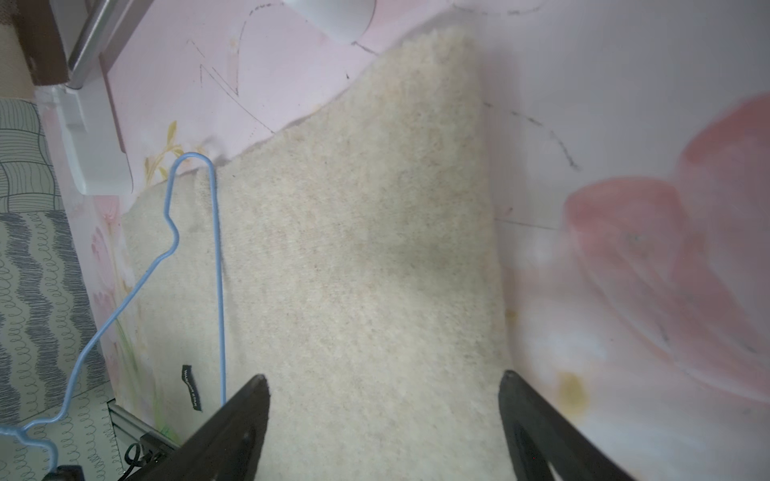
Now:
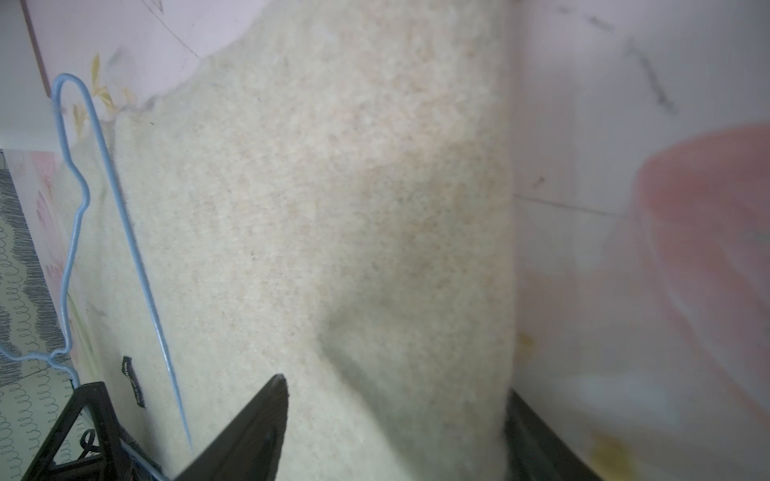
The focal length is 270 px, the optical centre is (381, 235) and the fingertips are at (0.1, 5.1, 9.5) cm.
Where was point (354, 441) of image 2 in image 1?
[397, 397]
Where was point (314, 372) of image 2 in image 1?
[364, 349]
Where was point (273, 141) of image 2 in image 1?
[336, 189]
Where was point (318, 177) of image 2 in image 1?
[370, 212]
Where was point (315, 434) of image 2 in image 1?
[365, 400]
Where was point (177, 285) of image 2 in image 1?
[246, 296]
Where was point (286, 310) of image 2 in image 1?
[342, 305]
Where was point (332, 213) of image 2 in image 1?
[380, 234]
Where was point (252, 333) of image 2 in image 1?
[312, 327]
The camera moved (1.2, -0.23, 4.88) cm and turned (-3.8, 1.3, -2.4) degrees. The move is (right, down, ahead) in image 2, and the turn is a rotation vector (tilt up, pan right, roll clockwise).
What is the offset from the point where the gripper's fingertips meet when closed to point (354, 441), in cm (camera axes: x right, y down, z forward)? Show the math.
Same point in image 1: (397, 397)
Lens distortion: small
Without the rotation = (397, 397) rotated by (3.8, -1.3, 2.4) degrees = (384, 374)
Parallax in y = 374 - 441 = -67 px
Pixels from centre = 374 - 235 = 139 px
Depth = (focal length * move down - pixels from centre * move ahead) / parallax = (270 * (-0.23) - 139 * 4.88) / (-67) = (-62.1 - 678.32) / (-67) = -740.42 / (-67) = 11.1 cm
Right of the camera: about -1.1 cm
Down from the camera: about 8.0 cm
From the fingertips = (right, down, depth) - fingertips = (-1.1, 8.0, 11.1) - (0.1, 5.1, 9.5) = (-1.2, 2.9, 1.6) cm
Between the fingers? no
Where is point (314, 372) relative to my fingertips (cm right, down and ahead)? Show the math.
Same point in image 1: (364, 349)
Lens distortion: small
Without the rotation = (364, 349) rotated by (3.8, -1.3, 2.4) degrees = (354, 328)
Parallax in y = 328 - 372 = -44 px
Pixels from centre = 328 - 235 = 93 px
Depth = (focal length * move down - pixels from centre * move ahead) / parallax = (270 * (-0.23) - 93 * 4.88) / (-44) = (-62.1 - 453.84) / (-44) = -515.94 / (-44) = 11.7 cm
Right of the camera: about -2.9 cm
Down from the camera: about 5.5 cm
From the fingertips = (right, down, depth) - fingertips = (-2.9, 5.5, 11.7) - (0.1, 5.1, 9.5) = (-3.0, 0.4, 2.2) cm
Between the fingers? no
